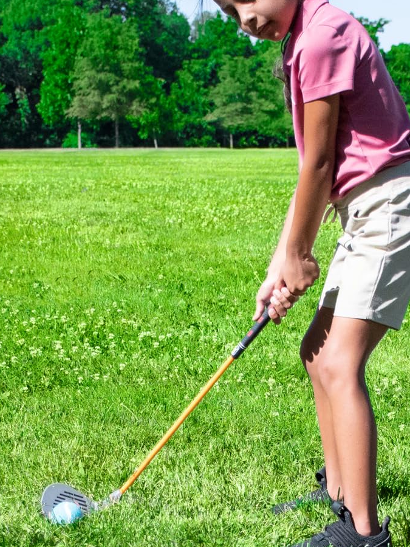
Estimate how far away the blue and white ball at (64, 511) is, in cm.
445.3
